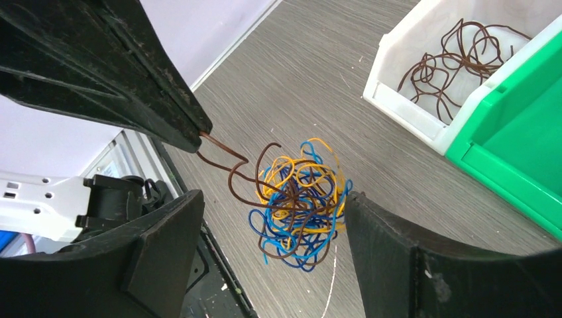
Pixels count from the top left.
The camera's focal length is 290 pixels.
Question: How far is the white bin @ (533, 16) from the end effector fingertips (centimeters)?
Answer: 33.5

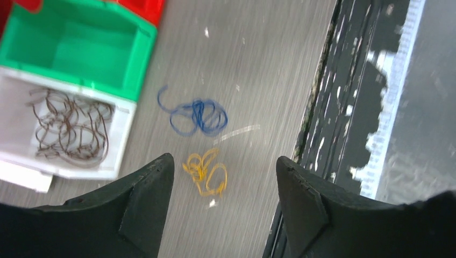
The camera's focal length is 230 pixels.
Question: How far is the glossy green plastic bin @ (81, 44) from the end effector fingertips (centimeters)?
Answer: 38.1

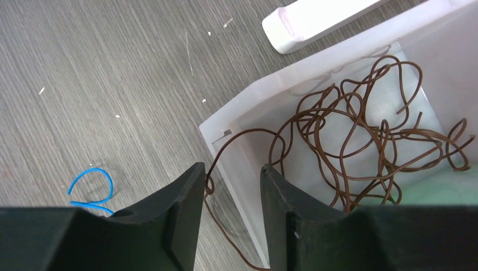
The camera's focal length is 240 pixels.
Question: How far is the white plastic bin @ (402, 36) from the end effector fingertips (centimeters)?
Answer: 11.4

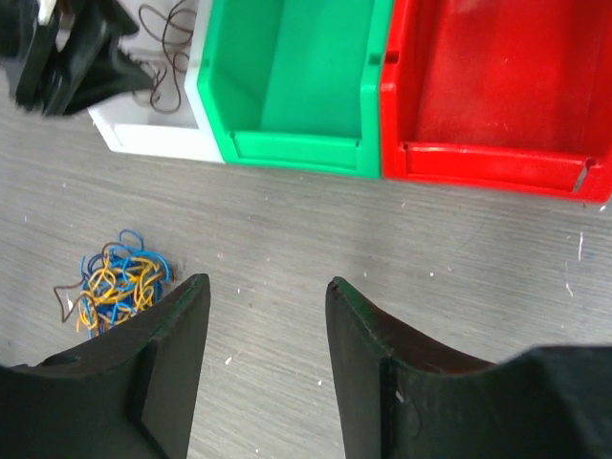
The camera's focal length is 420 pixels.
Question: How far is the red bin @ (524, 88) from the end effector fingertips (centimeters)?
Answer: 22.4

